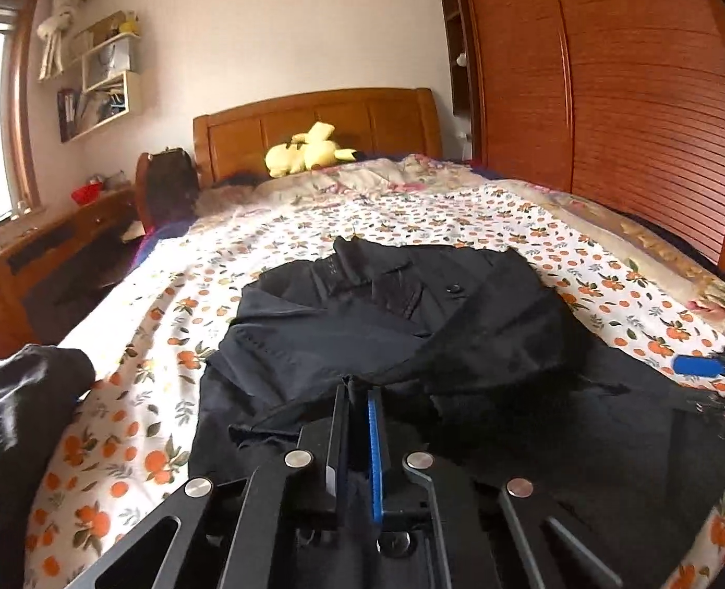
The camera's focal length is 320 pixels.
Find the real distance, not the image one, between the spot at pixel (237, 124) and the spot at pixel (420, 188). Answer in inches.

46.5

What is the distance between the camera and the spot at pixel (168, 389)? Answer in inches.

12.7

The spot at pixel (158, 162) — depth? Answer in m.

1.039

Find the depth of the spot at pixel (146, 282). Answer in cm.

68.7

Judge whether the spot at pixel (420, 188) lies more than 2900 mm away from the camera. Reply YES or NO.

NO

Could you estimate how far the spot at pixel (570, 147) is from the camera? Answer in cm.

92.6

